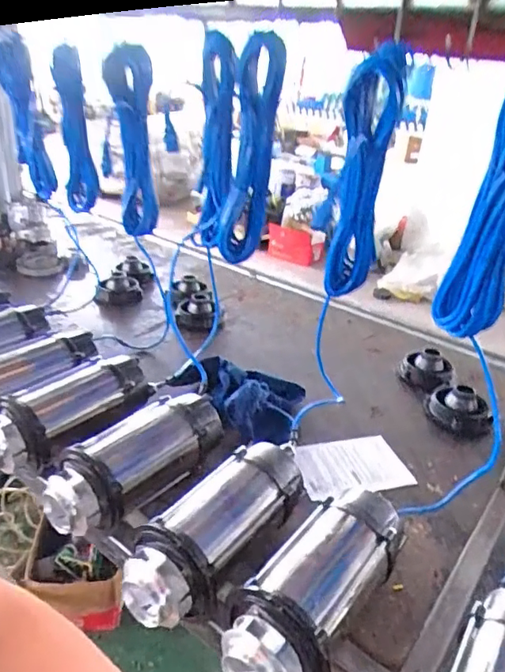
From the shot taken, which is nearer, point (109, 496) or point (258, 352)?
point (109, 496)

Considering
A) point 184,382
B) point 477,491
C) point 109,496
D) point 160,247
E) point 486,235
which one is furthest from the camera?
point 160,247

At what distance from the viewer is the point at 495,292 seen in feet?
2.35

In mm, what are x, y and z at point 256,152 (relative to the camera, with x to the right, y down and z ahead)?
(6, -298, 844)

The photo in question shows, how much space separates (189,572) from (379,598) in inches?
11.38

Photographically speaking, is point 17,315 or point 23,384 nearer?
point 23,384

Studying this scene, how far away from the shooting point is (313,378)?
1.33 meters

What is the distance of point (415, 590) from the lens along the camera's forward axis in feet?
2.46

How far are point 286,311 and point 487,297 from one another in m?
0.84

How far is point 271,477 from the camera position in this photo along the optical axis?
78.3 cm

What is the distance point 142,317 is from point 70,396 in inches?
23.34

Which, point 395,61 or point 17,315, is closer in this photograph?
point 395,61

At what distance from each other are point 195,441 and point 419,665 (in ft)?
1.48

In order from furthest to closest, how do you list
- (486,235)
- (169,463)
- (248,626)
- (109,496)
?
(169,463) > (109,496) > (486,235) > (248,626)

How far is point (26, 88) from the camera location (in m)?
1.25

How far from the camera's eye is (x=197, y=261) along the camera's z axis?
6.285 feet

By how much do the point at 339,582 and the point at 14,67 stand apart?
130.8 cm

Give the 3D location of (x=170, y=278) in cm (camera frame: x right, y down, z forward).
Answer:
(-30.0, -21.0, 190.1)

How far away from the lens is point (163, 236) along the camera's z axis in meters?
2.08

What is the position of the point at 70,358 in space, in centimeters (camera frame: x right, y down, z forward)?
(-37.3, 4.6, 106.2)

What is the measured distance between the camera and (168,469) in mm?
862

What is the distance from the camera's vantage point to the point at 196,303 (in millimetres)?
1507

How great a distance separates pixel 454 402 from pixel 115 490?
0.75 m
